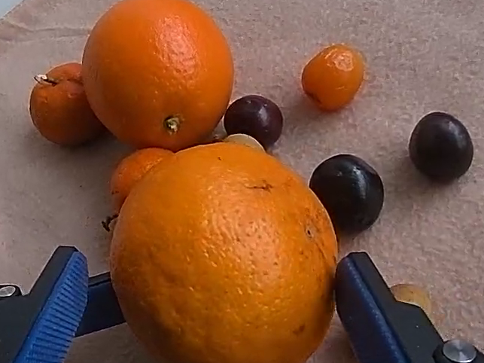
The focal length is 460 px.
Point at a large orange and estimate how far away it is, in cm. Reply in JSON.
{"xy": [223, 263], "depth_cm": 10.2}
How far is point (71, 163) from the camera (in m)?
0.220
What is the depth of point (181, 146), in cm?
18.1
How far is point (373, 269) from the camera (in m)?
0.105
